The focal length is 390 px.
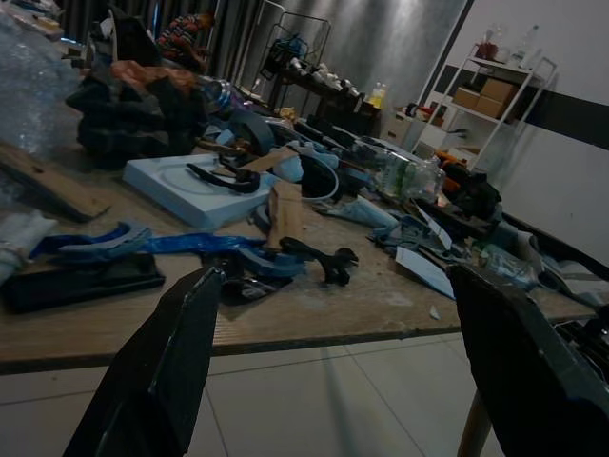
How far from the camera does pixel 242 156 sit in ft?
1.754

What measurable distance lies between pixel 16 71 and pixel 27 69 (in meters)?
0.011

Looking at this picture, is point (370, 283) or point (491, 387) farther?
point (370, 283)

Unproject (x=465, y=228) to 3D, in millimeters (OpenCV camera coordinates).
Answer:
(251, 4, 625)

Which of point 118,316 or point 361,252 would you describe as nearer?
point 118,316

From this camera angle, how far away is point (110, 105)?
390 millimetres

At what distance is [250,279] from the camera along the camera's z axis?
313 mm

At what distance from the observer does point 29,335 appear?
0.204 meters

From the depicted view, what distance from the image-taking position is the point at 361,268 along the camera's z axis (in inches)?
16.26

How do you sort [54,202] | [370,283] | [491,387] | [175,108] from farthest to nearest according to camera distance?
[175,108], [370,283], [54,202], [491,387]

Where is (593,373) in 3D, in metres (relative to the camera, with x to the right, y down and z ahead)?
(0.049, 0.026, 0.067)

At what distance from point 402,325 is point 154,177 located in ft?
0.898

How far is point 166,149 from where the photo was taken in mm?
455

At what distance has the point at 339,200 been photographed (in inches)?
21.86

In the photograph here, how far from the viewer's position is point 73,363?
20.0 centimetres

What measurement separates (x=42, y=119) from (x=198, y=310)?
36.8 cm

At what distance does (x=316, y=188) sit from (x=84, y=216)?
31.7cm

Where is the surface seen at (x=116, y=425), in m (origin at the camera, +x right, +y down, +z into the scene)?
(-0.031, 0.031, 0.060)

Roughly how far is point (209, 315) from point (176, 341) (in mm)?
22

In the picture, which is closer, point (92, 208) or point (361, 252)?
point (92, 208)

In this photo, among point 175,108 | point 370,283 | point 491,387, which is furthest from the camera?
point 175,108

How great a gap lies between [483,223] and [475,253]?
6.5 centimetres

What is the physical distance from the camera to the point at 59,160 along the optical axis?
0.380m
